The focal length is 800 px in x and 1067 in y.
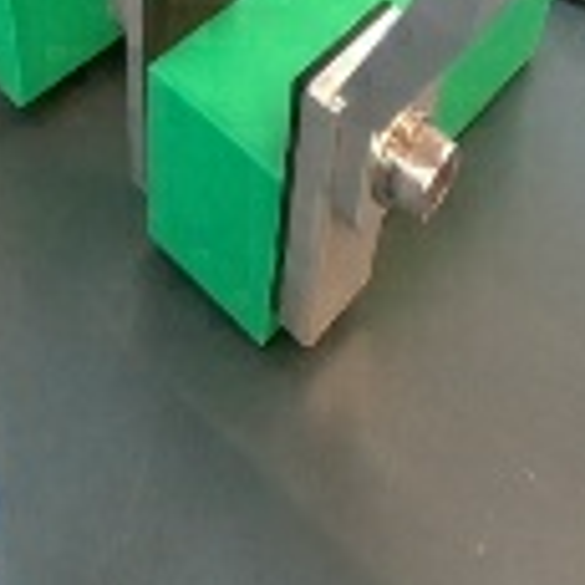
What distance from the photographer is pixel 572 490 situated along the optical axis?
0.13 metres

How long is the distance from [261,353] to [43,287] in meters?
0.04

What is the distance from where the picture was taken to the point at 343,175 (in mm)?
126

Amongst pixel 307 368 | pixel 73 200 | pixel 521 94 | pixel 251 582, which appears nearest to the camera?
pixel 251 582

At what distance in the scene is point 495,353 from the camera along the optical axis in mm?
150

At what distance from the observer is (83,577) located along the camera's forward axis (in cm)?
11.8

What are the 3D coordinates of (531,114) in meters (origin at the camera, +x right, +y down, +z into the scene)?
(0.054, -0.030, 0.191)

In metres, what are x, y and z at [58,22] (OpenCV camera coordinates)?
(-0.055, -0.048, 0.186)

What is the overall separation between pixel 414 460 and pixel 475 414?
0.046 feet

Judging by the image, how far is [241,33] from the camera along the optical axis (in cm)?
15.5

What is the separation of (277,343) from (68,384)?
0.125ft

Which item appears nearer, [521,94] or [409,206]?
[409,206]

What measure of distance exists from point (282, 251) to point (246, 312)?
0.01 metres

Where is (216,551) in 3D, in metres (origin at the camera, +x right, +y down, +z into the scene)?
(-0.012, 0.030, 0.122)

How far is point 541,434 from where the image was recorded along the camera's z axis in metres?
0.14

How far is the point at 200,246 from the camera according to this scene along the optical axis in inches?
5.91

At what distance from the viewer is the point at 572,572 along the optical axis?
0.412 feet

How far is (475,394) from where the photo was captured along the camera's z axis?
14.4 centimetres

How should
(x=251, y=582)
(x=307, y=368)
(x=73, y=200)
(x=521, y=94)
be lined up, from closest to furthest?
(x=251, y=582) → (x=307, y=368) → (x=73, y=200) → (x=521, y=94)

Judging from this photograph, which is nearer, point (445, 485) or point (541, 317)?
point (445, 485)

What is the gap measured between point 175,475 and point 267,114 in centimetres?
5.0

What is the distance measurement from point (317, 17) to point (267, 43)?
0.042 feet

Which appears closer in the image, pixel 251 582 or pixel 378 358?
pixel 251 582
